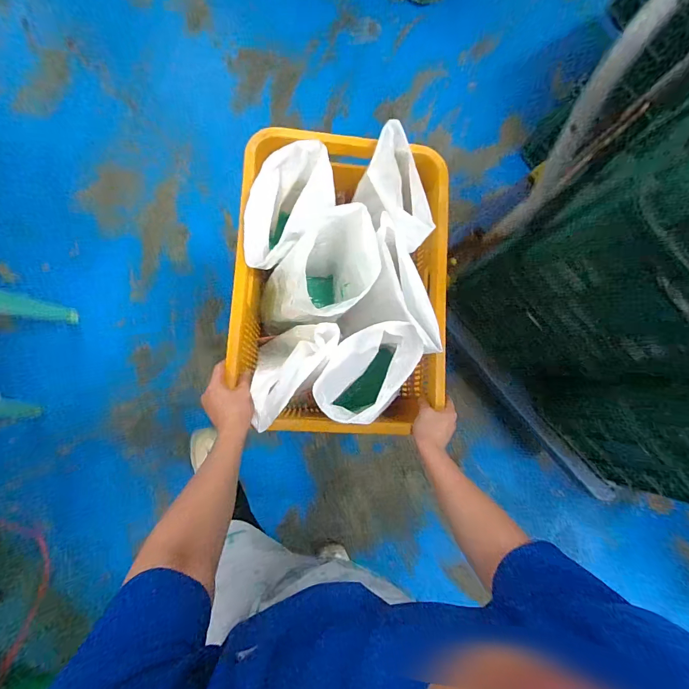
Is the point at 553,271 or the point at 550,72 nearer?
the point at 553,271

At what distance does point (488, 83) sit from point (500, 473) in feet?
4.527

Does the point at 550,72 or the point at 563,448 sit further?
the point at 550,72

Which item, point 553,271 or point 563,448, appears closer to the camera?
point 553,271

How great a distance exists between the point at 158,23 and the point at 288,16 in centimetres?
45.4

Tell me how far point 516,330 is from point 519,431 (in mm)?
410

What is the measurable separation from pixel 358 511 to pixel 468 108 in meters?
1.469

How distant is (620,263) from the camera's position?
0.624m

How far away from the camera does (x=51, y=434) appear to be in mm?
1086

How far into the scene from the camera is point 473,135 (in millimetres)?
1344

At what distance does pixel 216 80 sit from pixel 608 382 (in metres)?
1.514

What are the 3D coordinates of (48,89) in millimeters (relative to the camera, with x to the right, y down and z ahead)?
(-988, -852, 1202)

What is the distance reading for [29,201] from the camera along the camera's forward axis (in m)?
1.170

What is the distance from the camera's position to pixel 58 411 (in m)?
1.105

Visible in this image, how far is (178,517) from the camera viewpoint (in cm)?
36.2

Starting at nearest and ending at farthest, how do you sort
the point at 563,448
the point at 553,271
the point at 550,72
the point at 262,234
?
the point at 262,234 < the point at 553,271 < the point at 563,448 < the point at 550,72

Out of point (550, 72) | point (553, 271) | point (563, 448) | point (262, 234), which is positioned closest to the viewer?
point (262, 234)

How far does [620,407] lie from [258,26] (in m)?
1.640

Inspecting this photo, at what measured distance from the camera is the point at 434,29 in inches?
53.22

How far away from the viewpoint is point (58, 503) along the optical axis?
1047mm

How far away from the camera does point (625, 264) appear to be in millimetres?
615

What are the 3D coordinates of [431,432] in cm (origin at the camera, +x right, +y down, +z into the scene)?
(13.5, 13.6, 55.5)

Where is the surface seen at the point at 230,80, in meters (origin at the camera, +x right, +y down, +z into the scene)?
(-0.396, -0.922, 1.255)
